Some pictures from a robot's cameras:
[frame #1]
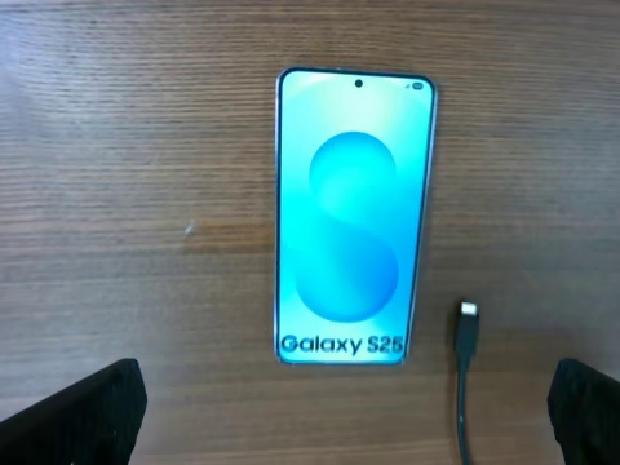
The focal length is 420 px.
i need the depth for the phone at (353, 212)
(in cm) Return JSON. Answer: {"result_cm": 19.6}
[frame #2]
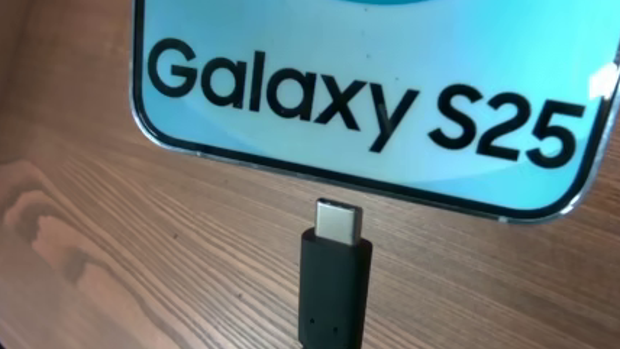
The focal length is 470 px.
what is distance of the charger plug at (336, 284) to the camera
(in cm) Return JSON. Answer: {"result_cm": 8.3}
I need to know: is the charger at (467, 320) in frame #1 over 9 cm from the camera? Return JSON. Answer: {"result": true}
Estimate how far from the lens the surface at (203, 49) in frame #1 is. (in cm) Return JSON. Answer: {"result_cm": 18.5}
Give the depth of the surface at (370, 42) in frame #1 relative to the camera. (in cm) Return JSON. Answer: {"result_cm": 18.4}
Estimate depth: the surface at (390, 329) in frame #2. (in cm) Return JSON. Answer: {"result_cm": 32.6}
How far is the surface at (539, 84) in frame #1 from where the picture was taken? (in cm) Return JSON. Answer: {"result_cm": 18.9}
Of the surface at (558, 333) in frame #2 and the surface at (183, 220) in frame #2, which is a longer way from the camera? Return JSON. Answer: {"result": "surface at (183, 220) in frame #2"}
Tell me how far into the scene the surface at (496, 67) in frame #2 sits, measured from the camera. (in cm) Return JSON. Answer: {"result_cm": 6.2}
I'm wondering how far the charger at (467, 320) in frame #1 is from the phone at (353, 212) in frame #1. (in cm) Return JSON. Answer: {"result_cm": 8.8}
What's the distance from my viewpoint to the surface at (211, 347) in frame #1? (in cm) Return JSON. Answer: {"result_cm": 22.6}
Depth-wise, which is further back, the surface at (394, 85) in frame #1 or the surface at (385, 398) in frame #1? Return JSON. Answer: {"result": "surface at (385, 398) in frame #1"}
